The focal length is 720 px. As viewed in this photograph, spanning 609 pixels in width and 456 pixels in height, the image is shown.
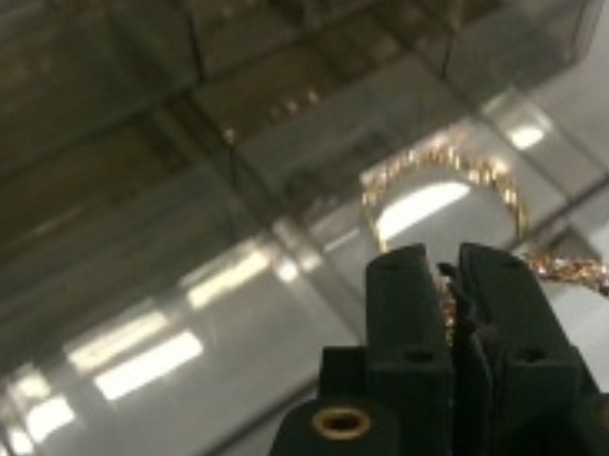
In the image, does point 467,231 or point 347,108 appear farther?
point 467,231

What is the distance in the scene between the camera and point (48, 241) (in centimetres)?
17.2

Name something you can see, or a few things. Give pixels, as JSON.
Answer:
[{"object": "gold chain bracelet", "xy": [450, 201]}]

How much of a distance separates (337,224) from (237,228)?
0.035 meters

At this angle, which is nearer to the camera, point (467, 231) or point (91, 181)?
point (91, 181)

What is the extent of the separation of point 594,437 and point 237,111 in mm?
131

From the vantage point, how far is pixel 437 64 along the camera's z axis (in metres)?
0.213

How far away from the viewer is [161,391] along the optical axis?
20.1cm

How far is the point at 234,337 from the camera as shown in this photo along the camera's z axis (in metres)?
0.210

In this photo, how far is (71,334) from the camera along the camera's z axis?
20.4cm

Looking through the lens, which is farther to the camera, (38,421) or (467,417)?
(38,421)

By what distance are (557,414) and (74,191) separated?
12.4 cm

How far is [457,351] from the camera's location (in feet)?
0.294

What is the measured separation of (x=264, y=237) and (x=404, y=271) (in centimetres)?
12.7

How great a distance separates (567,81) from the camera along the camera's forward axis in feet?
0.873

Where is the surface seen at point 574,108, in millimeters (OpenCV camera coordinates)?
(98, -44, 259)

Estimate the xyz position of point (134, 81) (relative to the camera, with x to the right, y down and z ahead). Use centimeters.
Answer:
(-3.5, -3.0, 15.8)

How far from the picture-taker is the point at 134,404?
199mm
